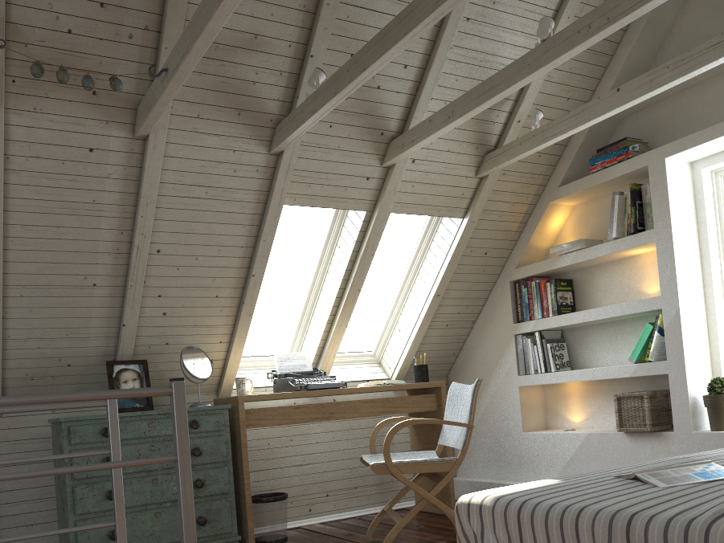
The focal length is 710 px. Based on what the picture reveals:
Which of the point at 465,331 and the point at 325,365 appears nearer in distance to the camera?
the point at 325,365

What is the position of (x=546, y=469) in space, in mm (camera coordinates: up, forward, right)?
(-1164, 4073, 1095)

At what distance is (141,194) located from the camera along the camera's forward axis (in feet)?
10.2

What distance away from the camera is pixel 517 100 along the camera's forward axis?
3.74 meters

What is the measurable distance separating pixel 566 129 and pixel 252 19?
148 cm

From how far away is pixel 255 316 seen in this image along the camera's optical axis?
417cm

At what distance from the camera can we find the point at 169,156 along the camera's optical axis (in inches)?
122

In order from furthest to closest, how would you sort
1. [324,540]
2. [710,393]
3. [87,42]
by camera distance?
[324,540]
[710,393]
[87,42]

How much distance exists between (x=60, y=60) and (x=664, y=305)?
2851mm

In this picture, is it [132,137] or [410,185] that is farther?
[410,185]

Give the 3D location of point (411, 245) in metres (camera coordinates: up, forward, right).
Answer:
(0.15, 4.38, 0.30)

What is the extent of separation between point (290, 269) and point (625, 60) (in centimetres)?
205

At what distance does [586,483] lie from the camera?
1862mm

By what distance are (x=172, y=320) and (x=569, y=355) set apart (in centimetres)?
232

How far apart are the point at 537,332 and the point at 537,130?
125cm

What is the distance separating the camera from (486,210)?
13.5ft

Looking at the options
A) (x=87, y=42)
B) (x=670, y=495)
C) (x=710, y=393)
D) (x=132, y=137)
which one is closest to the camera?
(x=670, y=495)

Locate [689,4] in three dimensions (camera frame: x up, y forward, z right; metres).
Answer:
(1.29, 3.73, 1.61)

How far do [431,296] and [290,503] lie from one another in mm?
1512

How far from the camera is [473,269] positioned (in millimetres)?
4357

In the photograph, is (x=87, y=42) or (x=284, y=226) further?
(x=284, y=226)

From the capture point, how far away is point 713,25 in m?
3.61

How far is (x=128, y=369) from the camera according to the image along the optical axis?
3.43m
